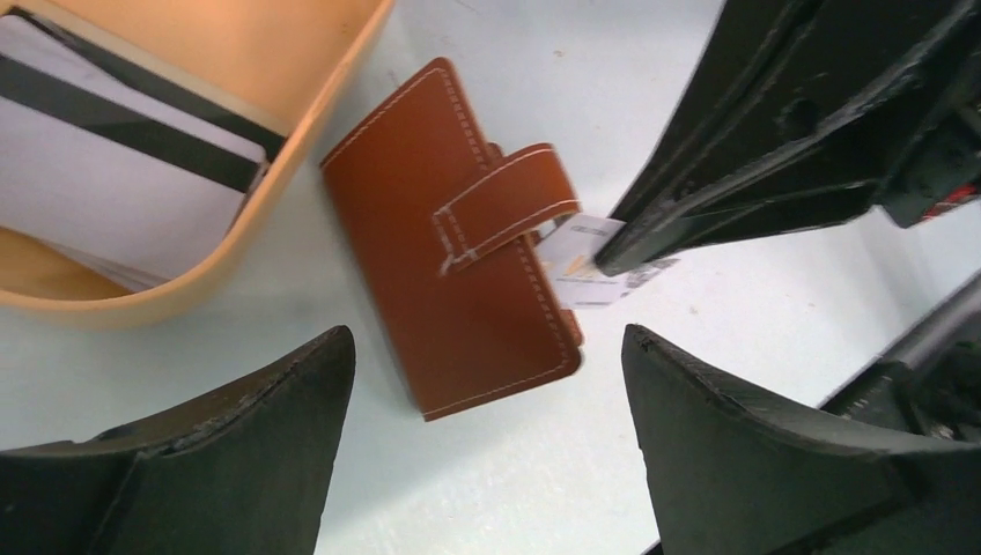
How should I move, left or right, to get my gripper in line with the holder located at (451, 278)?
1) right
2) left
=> 2
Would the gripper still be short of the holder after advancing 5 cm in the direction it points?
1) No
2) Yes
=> 1
